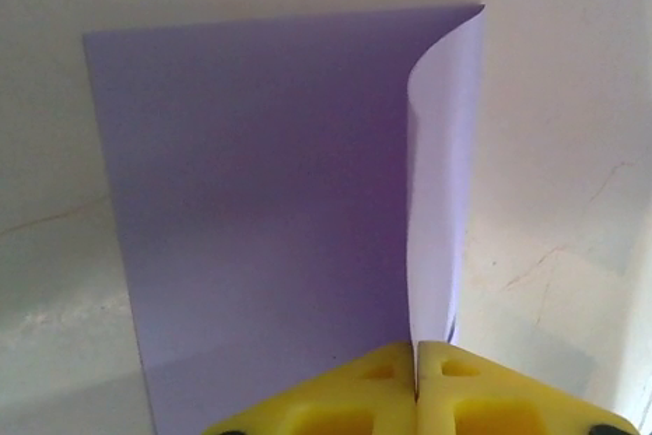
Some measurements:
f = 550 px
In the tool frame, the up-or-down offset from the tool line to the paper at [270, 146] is 2.7 centimetres up.
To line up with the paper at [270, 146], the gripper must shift left.
